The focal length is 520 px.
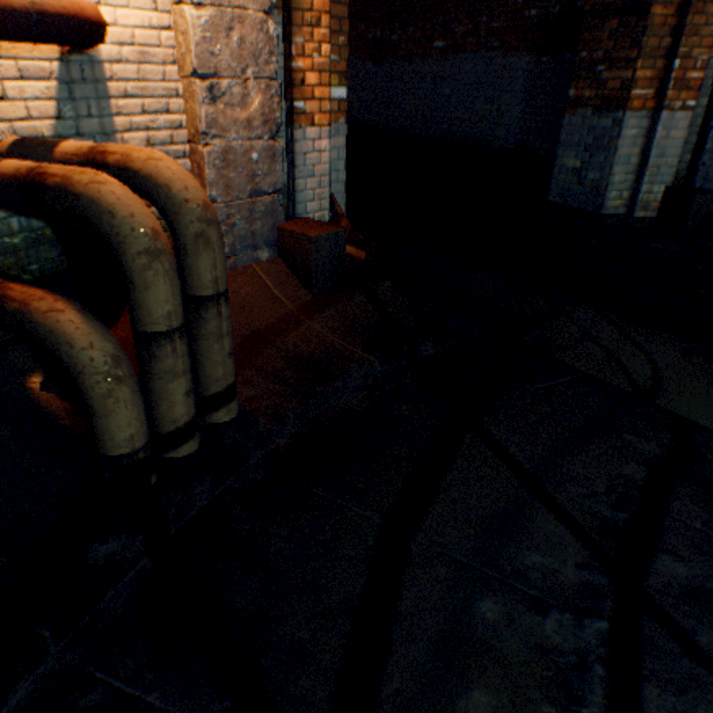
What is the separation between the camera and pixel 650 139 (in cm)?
570

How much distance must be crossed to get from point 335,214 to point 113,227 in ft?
8.94

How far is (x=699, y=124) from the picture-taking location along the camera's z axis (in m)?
5.74

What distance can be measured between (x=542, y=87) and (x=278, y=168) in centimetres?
532

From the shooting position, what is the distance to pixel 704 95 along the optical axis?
18.4 feet

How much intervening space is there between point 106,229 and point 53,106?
128 cm

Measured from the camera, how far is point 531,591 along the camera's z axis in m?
2.02

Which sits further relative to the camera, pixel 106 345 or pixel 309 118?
pixel 309 118

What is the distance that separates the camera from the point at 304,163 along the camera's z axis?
405 cm

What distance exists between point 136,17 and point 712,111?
18.6 ft

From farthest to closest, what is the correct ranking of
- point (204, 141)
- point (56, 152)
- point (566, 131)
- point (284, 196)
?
point (566, 131) > point (284, 196) > point (204, 141) > point (56, 152)

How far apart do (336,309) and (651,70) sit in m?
4.38

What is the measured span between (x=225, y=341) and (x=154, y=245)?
65 centimetres

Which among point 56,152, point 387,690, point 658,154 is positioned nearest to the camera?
point 387,690

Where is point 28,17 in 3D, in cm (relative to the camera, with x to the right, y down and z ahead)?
(-140, -144, 213)

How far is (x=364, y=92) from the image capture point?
39.0 ft

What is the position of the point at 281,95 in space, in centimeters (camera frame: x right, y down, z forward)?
(-54, -184, 361)

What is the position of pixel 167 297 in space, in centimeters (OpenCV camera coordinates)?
(-78, -24, 209)

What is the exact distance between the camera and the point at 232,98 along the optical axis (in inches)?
132

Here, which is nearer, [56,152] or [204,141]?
[56,152]

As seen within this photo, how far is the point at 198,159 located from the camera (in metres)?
3.39

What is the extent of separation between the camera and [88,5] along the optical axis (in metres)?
2.40
